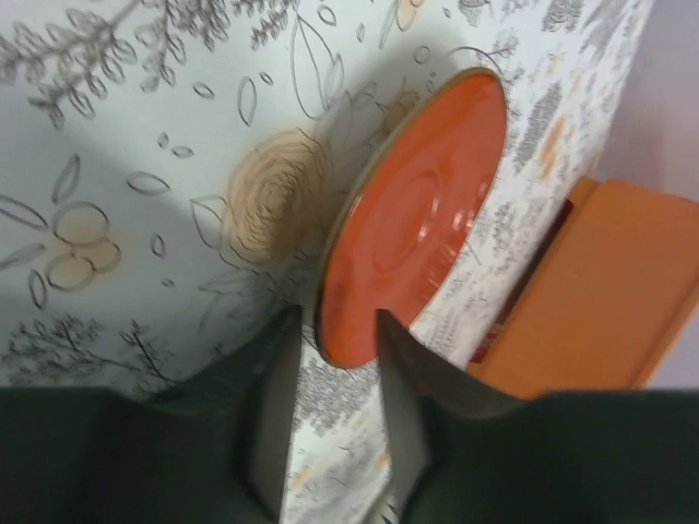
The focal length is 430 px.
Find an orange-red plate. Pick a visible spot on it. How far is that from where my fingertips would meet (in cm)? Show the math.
Where the fingertips would meet: pixel (337, 317), depth: about 14.9 cm
Orange-red plate: pixel (397, 246), depth: about 16.4 cm
Ahead = object depth - fingertip depth = 16.4 - 14.9 = 1.5 cm
Right of the fingertips: about 2.3 cm
Down from the fingertips: about -2.6 cm
Distance = sqrt(ahead^2 + right^2 + down^2) = sqrt(1.5^2 + 2.3^2 + (-2.6)^2) = 3.8 cm
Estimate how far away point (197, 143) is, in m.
0.089
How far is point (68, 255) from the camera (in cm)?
7.9
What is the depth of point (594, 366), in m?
0.473
